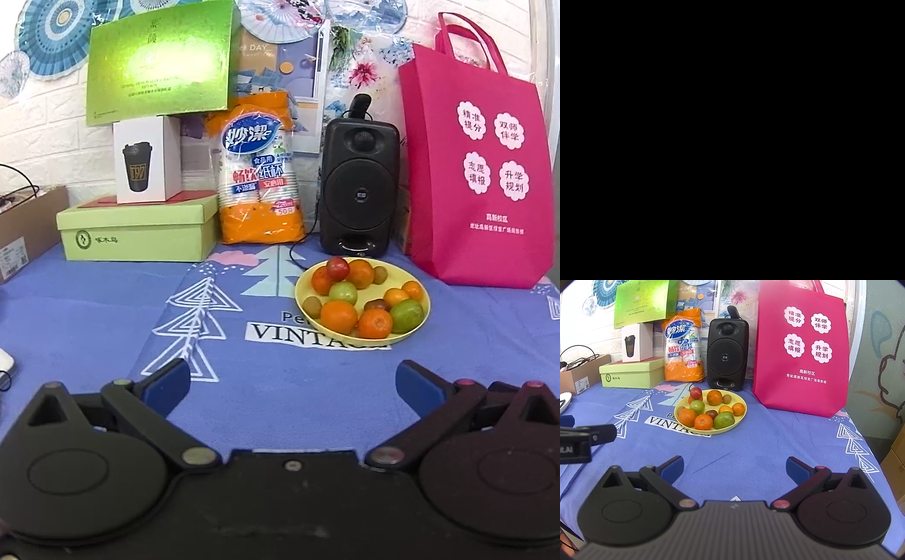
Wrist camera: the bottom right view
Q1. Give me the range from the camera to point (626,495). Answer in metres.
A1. about 0.051 metres

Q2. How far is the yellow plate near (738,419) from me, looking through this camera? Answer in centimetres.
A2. about 38.6 centimetres

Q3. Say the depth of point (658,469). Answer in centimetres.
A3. about 8.8 centimetres

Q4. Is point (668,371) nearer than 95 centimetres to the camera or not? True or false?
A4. true

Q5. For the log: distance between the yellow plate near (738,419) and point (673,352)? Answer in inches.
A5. about 13.6 inches

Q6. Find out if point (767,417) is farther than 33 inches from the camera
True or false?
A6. false

